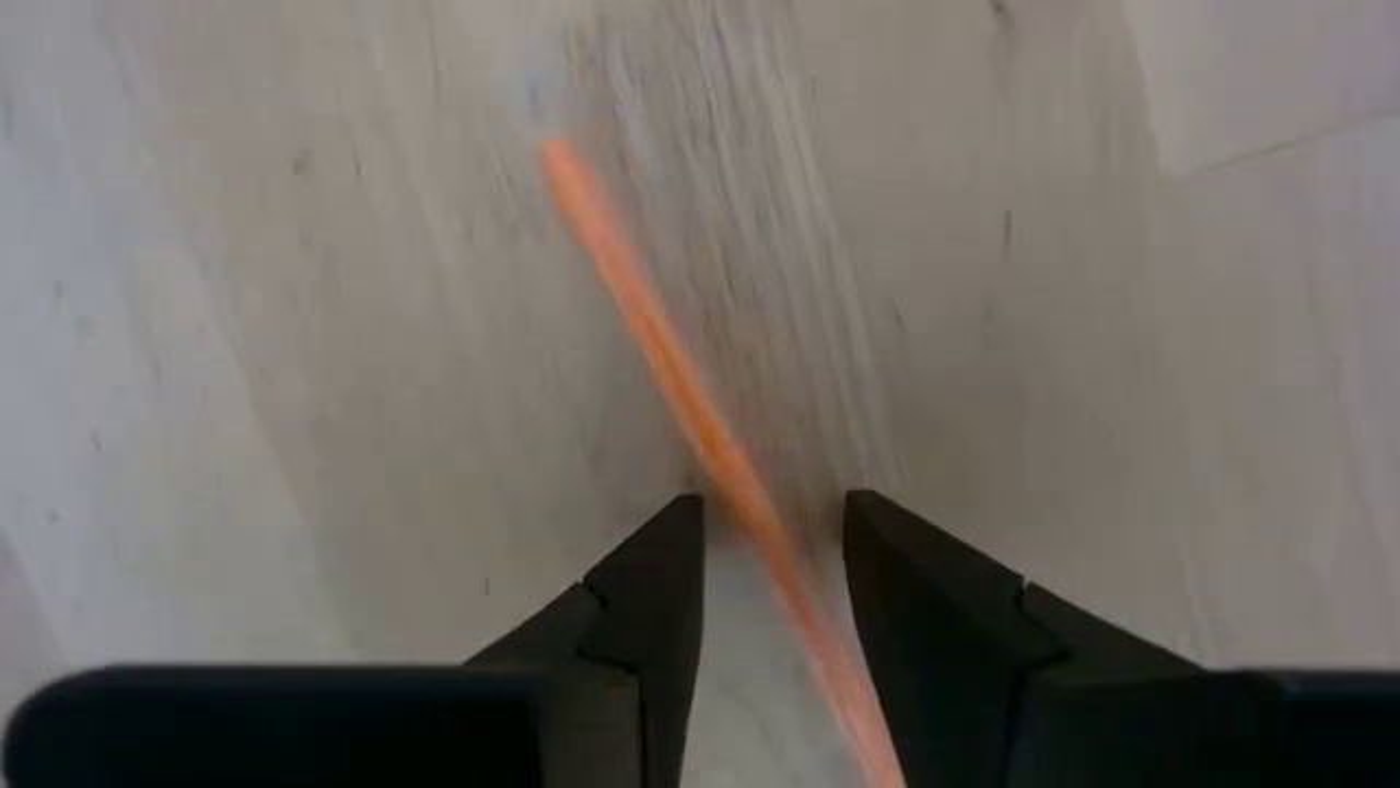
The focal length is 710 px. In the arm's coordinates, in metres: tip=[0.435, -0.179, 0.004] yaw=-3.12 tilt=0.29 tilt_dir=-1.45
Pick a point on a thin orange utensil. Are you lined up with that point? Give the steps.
Thin orange utensil: at (659, 362)
Going straight down, the gripper lands at: (769, 516)
Offset right in the picture ≈ -0.016 m
Offset up in the picture ≈ 0.024 m
Picture right, in the arm's axes = (cos(yaw), sin(yaw)) = (cos(-3.12), sin(-3.12)) = (-1.000, -0.022)
Picture up, in the arm's axes = (-sin(yaw), cos(yaw)) = (0.022, -1.000)
Move = offset right × picture right + offset up × picture up = -0.016 × (-1.000, -0.022) + 0.024 × (0.022, -1.000) = (0.017, -0.024) m
New position = tip + move = (0.435, -0.179) + (0.017, -0.024) = (0.452, -0.203) m
Distance to move = √(0.017² + (-0.024)²) = 0.029 m
Lined up (within 0.02 m)? 0.029 ≥ 0.02, so no
